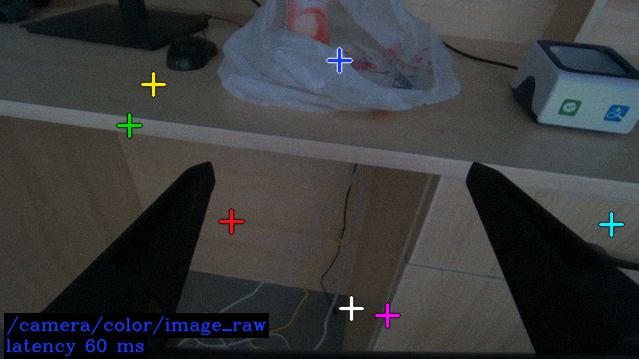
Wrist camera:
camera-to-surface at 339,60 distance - 27.1 centimetres
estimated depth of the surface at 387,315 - 44.8 centimetres
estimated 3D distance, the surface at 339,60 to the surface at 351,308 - 74.3 centimetres
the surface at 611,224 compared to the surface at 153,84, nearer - The surface at 611,224
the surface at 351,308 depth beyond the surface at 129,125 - 54.8 centimetres
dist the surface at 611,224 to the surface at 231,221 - 90.0 centimetres
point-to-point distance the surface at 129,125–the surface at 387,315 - 39.2 centimetres
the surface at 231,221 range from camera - 102.2 centimetres
